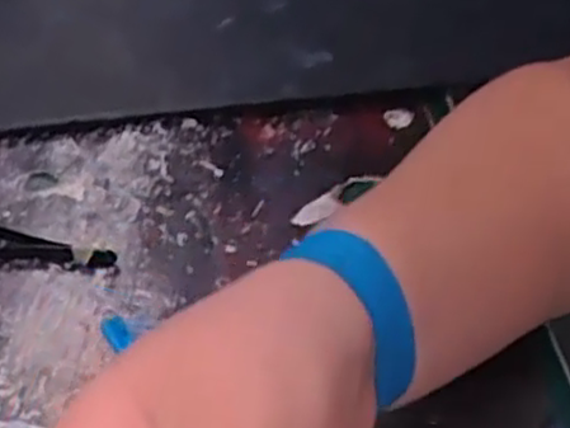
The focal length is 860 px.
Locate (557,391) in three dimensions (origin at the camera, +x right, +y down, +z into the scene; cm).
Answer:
(10.0, 6.5, 31.8)

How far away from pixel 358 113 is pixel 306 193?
0.191 feet

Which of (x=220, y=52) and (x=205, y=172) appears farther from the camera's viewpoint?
(x=220, y=52)

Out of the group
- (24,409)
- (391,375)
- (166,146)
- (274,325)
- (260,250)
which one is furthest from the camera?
(166,146)

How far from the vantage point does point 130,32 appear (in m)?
0.45

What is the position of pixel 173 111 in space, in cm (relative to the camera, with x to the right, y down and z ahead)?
(-5.3, -4.9, 41.1)

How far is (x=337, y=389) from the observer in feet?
0.64

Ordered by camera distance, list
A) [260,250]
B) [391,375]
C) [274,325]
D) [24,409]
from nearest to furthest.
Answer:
[274,325], [391,375], [24,409], [260,250]

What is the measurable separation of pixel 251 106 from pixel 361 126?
2.10 inches

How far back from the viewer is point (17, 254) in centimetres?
35.6

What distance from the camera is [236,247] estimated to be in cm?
36.2

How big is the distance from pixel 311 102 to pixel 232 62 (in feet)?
0.15

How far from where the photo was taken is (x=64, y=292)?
346 mm

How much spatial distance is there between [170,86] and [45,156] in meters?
0.07

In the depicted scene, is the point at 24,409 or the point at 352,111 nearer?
the point at 24,409

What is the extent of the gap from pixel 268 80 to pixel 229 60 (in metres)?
0.03

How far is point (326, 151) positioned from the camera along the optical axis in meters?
0.40

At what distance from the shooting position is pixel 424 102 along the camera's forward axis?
42.1 cm

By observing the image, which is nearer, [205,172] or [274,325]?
[274,325]

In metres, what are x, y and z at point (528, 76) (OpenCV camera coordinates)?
(0.095, -0.054, 0.332)

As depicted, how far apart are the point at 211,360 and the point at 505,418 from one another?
0.505 feet

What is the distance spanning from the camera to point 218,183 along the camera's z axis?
388mm

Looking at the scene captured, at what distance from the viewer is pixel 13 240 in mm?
357
